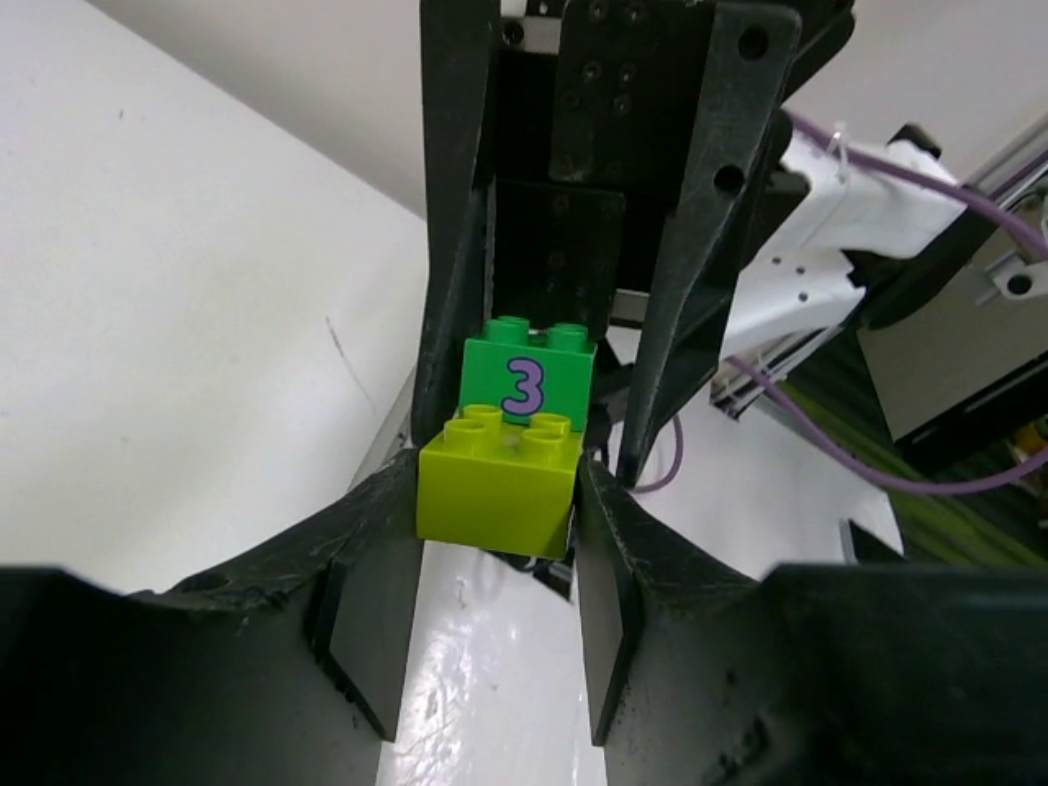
Express, in the camera's frame, the shift needed to bring the yellow-green brick seen at column 496, row 482 to the location of the green brick seen at column 518, row 372: left/right, up/down, forward/back. Roughly is fine.

0.00 metres to the right, 0.02 metres up and 0.03 metres forward

Is the yellow-green brick seen at column 496, row 482 too wide for the fingers, given they open to 0.062 metres?

No

